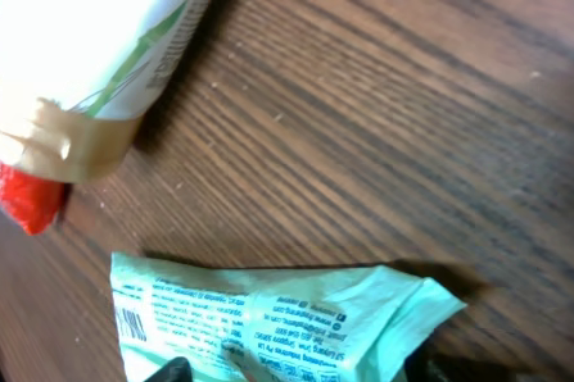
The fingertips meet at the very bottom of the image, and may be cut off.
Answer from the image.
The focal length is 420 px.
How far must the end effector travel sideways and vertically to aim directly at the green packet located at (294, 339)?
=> Left 0.3 cm and up 0.9 cm.
